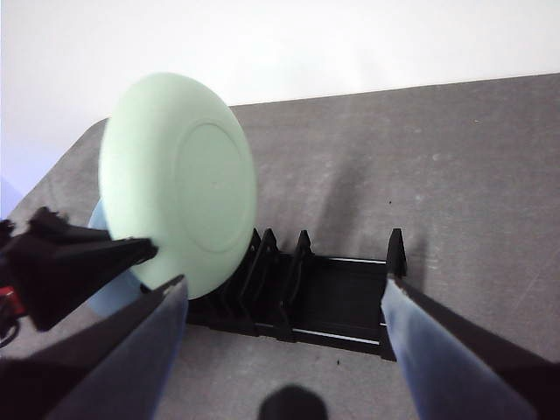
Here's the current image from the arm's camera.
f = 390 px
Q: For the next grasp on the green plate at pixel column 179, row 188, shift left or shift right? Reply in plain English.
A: Relative to the end effector, the green plate at pixel column 179, row 188 falls on the left.
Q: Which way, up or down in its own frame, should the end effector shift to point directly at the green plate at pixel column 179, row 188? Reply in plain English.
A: For pointing at the green plate at pixel column 179, row 188, the required vertical shift in the tool frame is down.
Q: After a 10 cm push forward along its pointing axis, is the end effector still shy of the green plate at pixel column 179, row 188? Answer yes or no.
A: Yes.
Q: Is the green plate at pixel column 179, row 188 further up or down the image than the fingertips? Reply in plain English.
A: In the image, the green plate at pixel column 179, row 188 appears further up.
